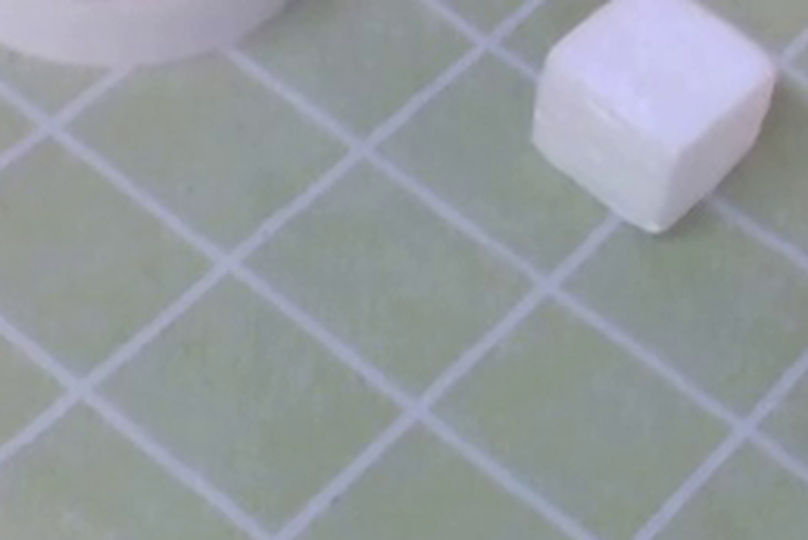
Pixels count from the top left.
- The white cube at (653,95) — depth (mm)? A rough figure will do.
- The white cube at (653,95) appears at a camera distance of 373 millimeters.
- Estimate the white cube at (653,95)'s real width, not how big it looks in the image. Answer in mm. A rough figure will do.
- The breadth of the white cube at (653,95) is about 43 millimeters.
